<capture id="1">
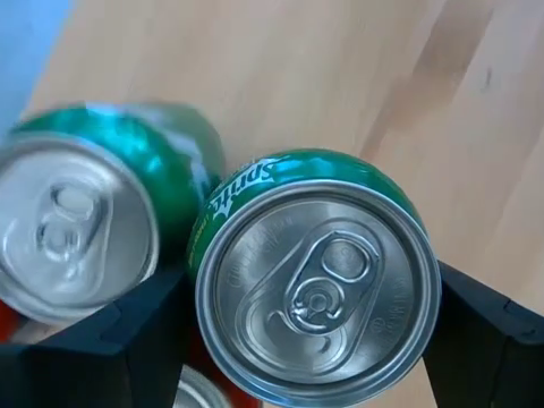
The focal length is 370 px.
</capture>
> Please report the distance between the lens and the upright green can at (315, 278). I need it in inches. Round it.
3 inches
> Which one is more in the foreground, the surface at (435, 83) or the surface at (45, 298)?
the surface at (45, 298)
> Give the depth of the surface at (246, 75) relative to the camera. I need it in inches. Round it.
9 inches
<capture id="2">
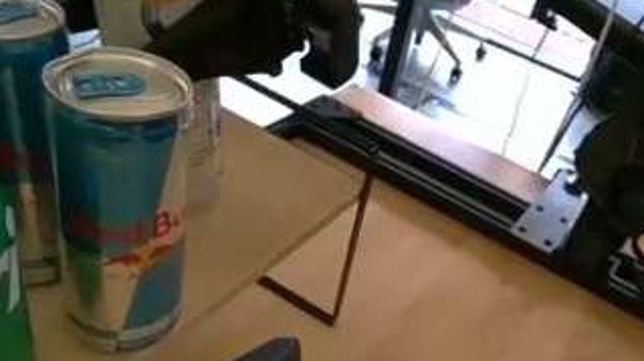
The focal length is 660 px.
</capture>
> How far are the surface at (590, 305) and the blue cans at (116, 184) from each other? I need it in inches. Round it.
20 inches
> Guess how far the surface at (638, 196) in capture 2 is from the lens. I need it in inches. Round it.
24 inches
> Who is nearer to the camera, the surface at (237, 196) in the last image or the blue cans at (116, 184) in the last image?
the blue cans at (116, 184) in the last image
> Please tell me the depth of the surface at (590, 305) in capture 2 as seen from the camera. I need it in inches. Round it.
25 inches
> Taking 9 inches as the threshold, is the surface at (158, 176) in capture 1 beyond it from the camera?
no
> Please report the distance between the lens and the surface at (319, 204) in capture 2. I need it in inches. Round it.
18 inches
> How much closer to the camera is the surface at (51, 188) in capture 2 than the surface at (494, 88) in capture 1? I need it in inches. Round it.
2 inches
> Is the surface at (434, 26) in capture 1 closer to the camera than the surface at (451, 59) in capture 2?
yes
